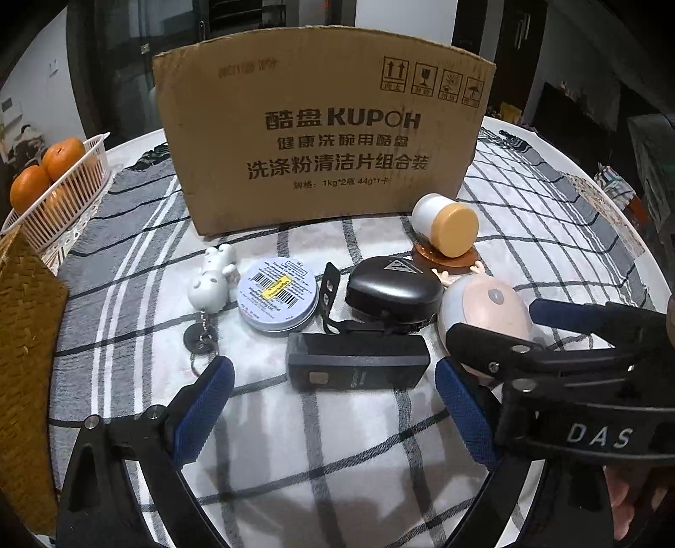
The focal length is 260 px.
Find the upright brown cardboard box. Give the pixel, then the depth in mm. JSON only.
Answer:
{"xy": [325, 135], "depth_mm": 142}

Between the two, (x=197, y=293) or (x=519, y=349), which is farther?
(x=197, y=293)

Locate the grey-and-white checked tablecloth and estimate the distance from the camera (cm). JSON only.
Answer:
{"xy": [338, 443], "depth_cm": 11.5}

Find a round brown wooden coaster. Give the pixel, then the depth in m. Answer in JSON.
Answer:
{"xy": [445, 261], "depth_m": 0.178}

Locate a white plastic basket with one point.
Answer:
[63, 198]

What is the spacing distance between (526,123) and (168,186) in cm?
342.2

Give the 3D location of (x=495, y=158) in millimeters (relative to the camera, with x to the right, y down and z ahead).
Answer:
(274, -219, 341)

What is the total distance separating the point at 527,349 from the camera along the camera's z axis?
69mm

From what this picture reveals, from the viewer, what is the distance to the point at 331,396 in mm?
130

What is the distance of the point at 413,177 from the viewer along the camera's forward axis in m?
0.18

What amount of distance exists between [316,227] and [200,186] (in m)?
0.10

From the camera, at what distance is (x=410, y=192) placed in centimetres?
19.3

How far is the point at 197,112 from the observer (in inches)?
4.30

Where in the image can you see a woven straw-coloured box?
(25,337)

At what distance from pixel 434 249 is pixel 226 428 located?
0.18 metres

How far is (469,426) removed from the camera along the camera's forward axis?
0.07 metres

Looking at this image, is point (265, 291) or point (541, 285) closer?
point (265, 291)

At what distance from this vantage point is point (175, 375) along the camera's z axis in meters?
0.13

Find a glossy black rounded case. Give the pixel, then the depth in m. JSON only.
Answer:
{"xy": [392, 289], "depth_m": 0.132}

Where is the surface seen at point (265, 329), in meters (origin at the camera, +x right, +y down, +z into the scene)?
(-0.038, 0.024, 0.139)

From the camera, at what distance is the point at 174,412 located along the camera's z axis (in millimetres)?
67

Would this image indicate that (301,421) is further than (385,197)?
No

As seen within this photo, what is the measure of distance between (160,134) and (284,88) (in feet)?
1.60
